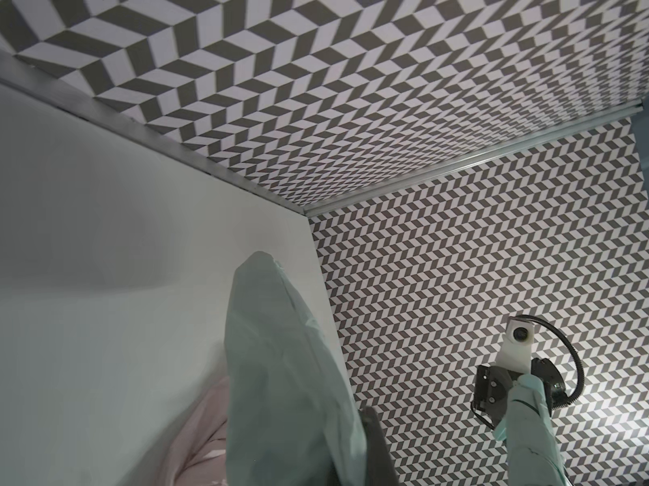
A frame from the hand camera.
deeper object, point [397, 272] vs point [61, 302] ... point [397, 272]
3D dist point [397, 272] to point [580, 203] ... 0.523 m
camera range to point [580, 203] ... 0.706 m
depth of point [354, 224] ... 0.820 m
